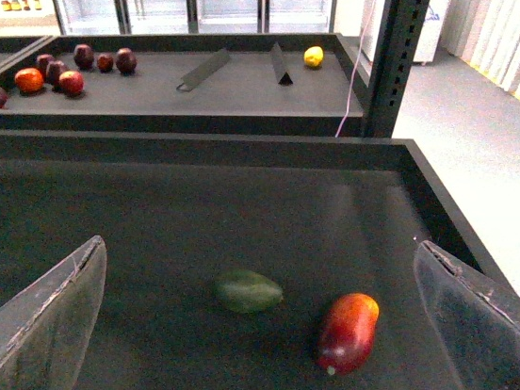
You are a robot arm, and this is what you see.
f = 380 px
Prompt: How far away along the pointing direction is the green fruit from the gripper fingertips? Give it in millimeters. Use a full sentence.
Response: Along where the gripper points, the separation between its tips and the green fruit is 286 millimetres.

